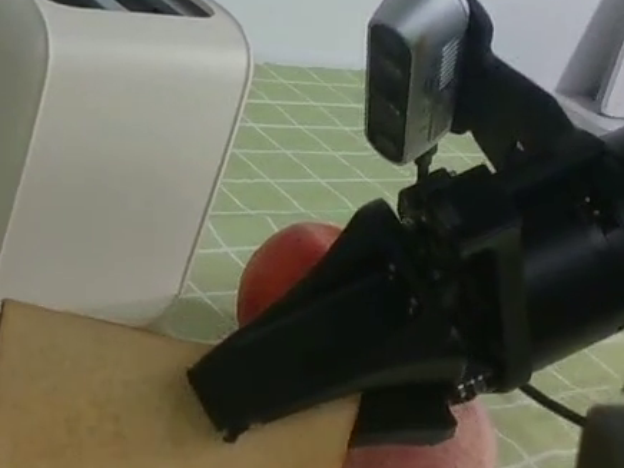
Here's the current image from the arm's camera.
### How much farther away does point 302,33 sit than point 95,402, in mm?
744 mm, approximately.

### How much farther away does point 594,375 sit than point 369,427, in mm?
371 mm, approximately.

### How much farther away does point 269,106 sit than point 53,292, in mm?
493 mm, approximately.

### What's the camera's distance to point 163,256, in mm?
Around 557 mm.

